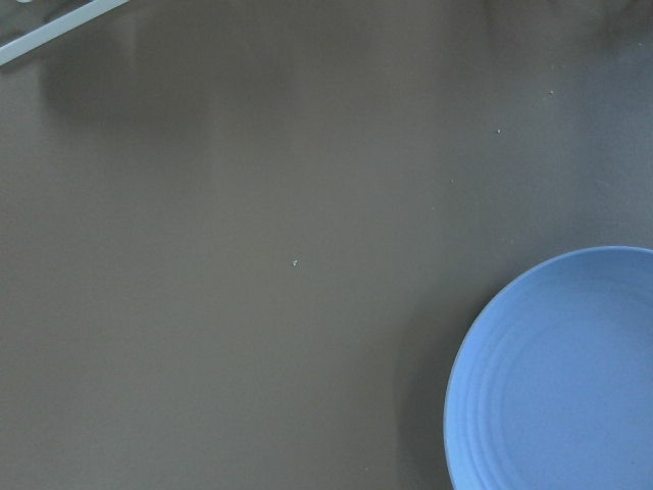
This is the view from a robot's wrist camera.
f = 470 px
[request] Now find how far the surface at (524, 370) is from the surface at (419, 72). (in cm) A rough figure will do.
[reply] 22 cm
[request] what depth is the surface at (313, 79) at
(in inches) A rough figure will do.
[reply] 13 in
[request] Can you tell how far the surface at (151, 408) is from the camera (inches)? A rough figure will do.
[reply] 12 in
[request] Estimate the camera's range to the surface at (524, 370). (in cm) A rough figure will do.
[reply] 32 cm
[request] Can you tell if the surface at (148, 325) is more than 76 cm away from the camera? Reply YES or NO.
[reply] NO
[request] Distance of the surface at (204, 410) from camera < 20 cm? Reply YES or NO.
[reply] NO
